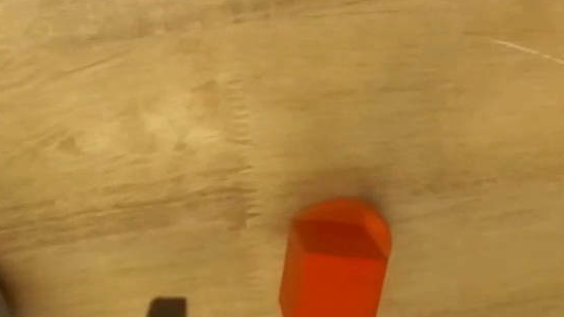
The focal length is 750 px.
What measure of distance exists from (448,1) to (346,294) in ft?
0.372

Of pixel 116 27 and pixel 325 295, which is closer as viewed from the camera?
pixel 325 295

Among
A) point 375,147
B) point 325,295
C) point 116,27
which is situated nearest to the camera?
point 325,295

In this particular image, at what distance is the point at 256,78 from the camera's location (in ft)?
0.916

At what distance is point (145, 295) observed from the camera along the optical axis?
294 millimetres

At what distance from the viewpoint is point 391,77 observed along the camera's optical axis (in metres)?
0.286

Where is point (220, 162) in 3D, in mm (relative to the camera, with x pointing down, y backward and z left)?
(2, -285, 23)

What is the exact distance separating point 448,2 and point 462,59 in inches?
0.84

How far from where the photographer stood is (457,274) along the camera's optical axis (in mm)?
309

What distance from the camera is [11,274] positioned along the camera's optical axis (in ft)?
0.934

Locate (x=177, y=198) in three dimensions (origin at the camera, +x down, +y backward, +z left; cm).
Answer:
(1.5, -28.6, 4.0)

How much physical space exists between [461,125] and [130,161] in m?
0.126

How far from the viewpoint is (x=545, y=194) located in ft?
0.999

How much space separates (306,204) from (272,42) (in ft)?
0.205

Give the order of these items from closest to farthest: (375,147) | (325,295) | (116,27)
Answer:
(325,295) < (116,27) < (375,147)

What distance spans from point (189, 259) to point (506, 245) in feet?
0.420

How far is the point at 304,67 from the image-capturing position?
0.920ft

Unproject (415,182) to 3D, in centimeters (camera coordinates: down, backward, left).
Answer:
(1.0, -29.7, -5.2)

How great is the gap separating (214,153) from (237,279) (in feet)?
0.171

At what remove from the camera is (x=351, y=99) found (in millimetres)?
286

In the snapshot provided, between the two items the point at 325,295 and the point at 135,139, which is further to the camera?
the point at 135,139

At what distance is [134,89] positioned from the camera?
27.4 cm
